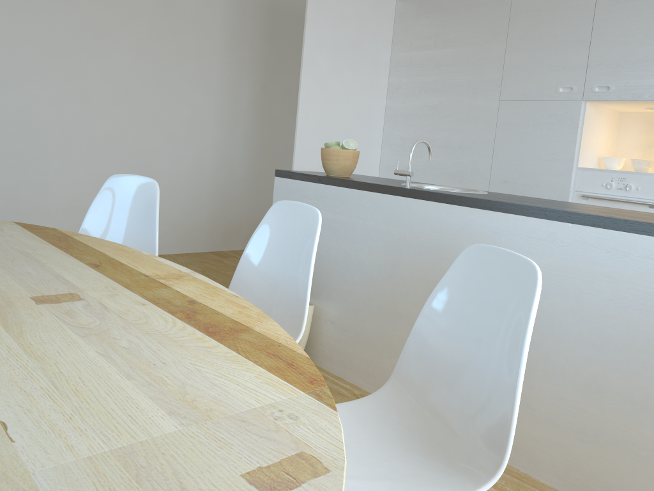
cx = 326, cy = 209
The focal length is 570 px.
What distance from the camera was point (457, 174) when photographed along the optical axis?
4.36 m

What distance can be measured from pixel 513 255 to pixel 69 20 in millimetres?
4251

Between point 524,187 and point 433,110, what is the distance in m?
1.00

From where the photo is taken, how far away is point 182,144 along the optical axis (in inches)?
203

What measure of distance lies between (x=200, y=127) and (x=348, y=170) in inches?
107

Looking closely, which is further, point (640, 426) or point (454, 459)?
point (640, 426)

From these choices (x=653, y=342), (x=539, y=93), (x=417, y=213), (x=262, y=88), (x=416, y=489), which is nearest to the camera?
(x=416, y=489)

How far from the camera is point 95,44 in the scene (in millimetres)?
4516

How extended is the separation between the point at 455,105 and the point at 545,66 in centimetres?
75

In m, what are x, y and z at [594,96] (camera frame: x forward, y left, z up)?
(3.60, -1.70, 0.72)

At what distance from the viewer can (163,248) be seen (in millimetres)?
5165

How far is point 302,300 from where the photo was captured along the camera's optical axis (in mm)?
1725

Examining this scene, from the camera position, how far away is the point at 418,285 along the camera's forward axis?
7.80 feet

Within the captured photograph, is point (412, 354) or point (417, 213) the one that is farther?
point (417, 213)

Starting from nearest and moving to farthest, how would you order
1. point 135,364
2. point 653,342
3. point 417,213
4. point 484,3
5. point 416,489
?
point 135,364 → point 416,489 → point 653,342 → point 417,213 → point 484,3

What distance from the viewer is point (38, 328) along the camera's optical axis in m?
0.98

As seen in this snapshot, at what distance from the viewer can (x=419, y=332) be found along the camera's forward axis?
139 cm

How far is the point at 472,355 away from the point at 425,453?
232 millimetres

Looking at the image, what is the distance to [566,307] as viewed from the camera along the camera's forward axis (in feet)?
6.28

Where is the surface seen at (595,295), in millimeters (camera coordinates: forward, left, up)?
(1841, -875, -277)

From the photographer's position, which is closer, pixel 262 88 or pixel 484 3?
pixel 484 3

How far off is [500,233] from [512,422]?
112cm

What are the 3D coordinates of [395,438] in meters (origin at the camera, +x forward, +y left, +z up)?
(1.27, -0.15, -0.51)
